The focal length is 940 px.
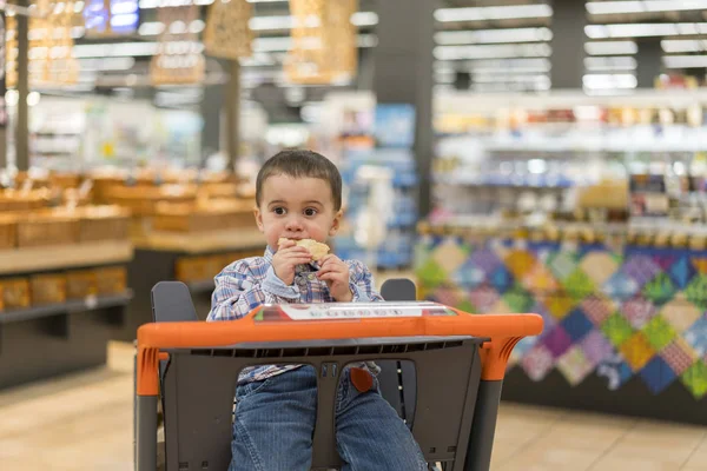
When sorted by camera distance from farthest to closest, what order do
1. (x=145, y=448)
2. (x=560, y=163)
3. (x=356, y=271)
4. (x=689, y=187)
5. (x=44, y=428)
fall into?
(x=560, y=163) > (x=689, y=187) > (x=44, y=428) > (x=356, y=271) > (x=145, y=448)

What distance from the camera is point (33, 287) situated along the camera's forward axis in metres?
5.48

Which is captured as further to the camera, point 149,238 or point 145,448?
point 149,238

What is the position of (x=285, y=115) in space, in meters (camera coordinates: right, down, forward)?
(-2.80, -4.95, 38.88)

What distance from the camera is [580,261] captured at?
5.02 metres

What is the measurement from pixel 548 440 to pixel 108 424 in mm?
2176

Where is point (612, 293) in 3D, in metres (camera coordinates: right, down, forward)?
(1.36, 0.31, 4.94)

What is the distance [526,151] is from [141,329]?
1110 centimetres

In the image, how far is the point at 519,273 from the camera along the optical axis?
5.16 metres

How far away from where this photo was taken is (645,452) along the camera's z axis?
14.5 feet

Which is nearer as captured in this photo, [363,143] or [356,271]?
[356,271]

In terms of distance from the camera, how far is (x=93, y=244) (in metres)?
5.93

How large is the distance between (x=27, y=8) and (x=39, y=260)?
89.4 inches

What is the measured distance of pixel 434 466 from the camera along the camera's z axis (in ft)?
6.64

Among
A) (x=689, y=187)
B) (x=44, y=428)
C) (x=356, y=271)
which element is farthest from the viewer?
(x=689, y=187)

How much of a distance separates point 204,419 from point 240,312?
13.0 inches

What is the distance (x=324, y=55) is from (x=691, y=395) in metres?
6.20

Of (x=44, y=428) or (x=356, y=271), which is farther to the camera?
(x=44, y=428)

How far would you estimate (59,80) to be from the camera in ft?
30.5

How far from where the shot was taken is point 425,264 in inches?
211

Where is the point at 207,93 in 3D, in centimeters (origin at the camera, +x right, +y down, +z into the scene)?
(-408, -398, 2633)

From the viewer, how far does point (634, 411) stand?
4.99 meters

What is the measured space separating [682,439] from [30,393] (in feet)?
11.5
